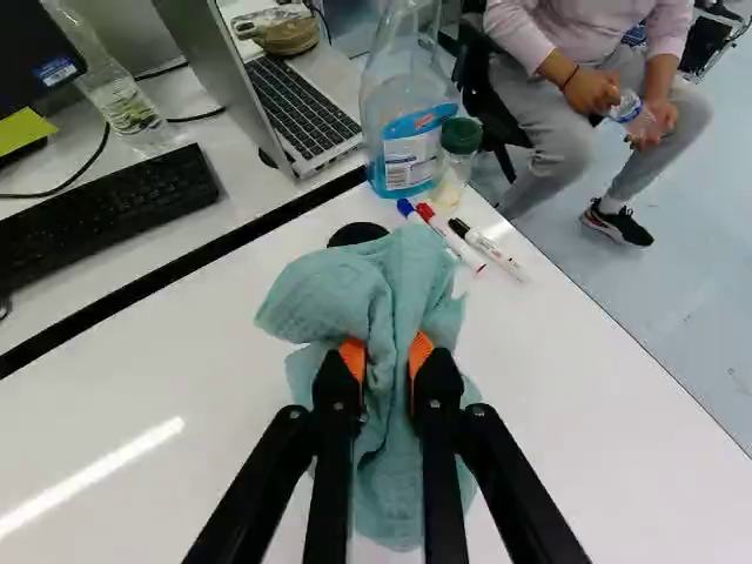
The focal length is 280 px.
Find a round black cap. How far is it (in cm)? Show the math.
Pixel: (355, 233)
Endpoints: (331, 236), (385, 228)
Apparent size = sqrt((385 - 331)**2 + (236 - 228)**2) = 55 px
True size ~ 7.2 cm
Depth = focal length * true size / apparent size = 280 * 7.2 / 55 = 36.7 cm
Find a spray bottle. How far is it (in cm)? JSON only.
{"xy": [408, 134], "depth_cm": 30.6}
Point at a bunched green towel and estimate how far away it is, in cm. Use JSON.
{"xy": [388, 288], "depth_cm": 13.3}
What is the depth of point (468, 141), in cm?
30.0
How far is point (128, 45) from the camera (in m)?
0.475
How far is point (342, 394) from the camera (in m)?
0.110
